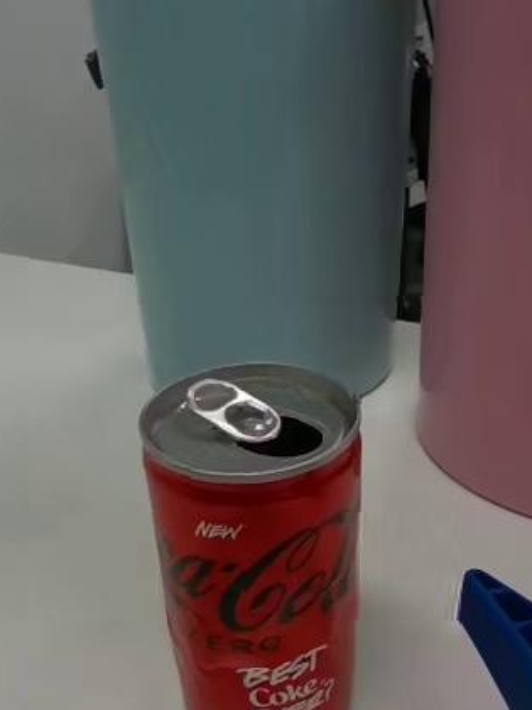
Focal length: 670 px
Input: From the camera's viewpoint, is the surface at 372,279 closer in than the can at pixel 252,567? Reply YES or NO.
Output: NO
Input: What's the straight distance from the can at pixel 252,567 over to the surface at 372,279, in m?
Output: Roughly 0.225 m.
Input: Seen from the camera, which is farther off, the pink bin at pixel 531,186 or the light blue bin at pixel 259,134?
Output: Looks like the light blue bin.
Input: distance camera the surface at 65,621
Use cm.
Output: It's about 22.9 cm away.
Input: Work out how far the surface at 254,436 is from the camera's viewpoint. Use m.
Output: Around 0.152 m.
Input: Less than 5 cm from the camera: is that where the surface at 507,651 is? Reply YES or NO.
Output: NO
